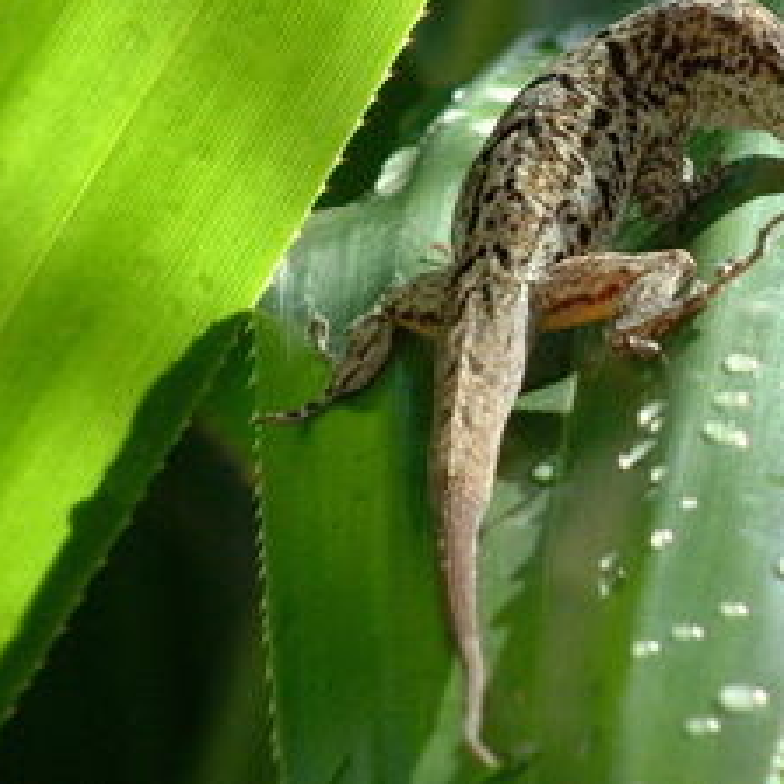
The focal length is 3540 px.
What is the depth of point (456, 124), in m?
0.237
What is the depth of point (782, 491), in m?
0.179
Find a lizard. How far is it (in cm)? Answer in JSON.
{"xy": [568, 239], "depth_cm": 23.6}
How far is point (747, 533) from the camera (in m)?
0.176
